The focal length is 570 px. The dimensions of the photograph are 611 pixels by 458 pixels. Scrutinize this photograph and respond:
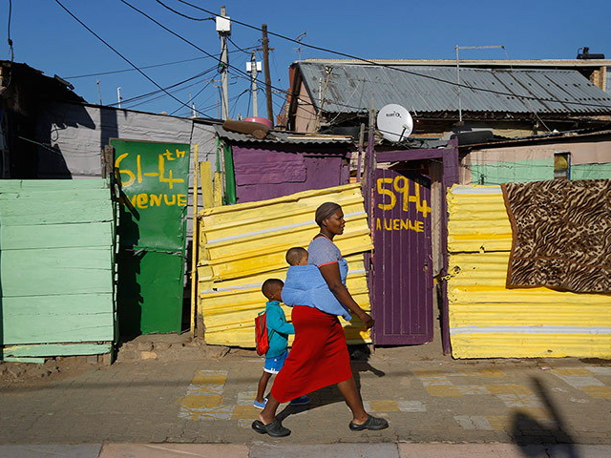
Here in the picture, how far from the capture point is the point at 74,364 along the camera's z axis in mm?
6211

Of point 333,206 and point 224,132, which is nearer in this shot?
point 333,206

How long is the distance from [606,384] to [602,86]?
21.1 m

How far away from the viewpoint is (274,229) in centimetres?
659

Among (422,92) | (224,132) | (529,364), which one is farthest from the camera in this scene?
(422,92)

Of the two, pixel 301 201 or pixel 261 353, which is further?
pixel 301 201

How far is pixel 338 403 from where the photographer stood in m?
5.18

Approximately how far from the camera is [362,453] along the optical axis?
13.5 feet

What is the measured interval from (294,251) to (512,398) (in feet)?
8.42

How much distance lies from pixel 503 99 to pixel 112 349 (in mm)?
16279

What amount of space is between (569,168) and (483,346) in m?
6.81

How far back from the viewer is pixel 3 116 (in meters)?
7.84

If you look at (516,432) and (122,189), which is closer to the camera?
(516,432)

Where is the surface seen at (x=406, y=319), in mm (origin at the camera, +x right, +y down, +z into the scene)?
(1247, 1117, 7001)

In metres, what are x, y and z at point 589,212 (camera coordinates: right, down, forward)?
(3.25, -0.19, 6.43)

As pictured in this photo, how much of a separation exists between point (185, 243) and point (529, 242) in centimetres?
418

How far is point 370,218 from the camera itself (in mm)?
6758

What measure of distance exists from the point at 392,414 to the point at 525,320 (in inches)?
95.8

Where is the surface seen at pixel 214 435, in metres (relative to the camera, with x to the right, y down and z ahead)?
(-0.71, 1.61, 4.43)

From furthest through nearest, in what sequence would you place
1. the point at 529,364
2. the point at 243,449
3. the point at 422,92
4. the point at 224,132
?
the point at 422,92 → the point at 224,132 → the point at 529,364 → the point at 243,449

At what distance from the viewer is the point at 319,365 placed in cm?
440

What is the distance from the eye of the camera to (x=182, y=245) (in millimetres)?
7251

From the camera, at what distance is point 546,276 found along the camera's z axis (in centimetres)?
640
